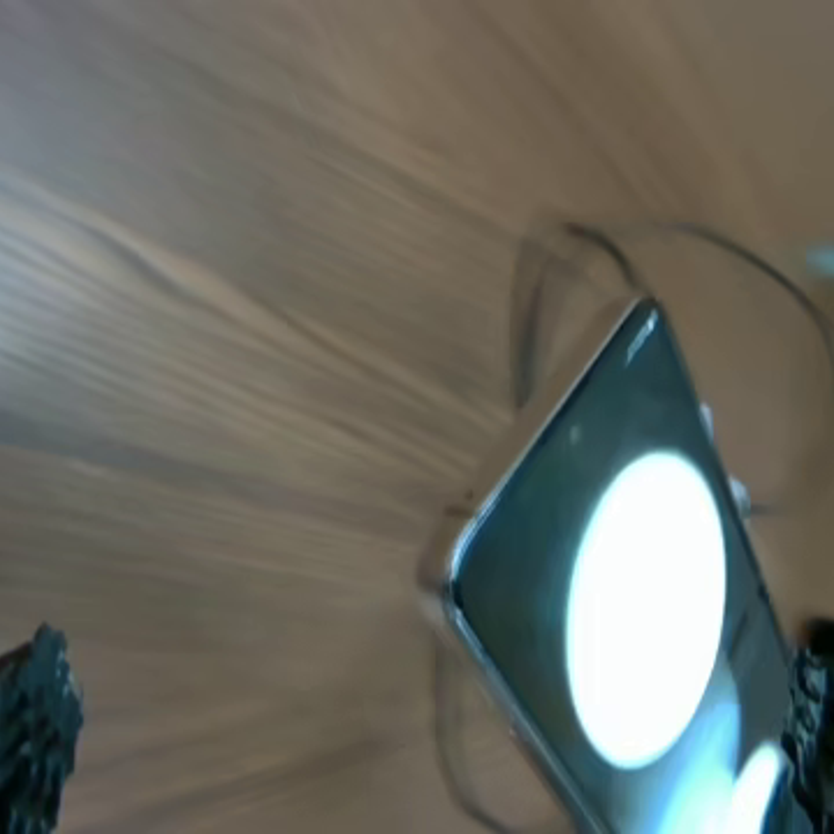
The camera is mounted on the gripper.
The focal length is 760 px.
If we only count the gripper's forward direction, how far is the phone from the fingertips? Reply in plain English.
About 32 mm along the axis.
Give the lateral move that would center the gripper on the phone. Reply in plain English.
Looks like 29 mm right.
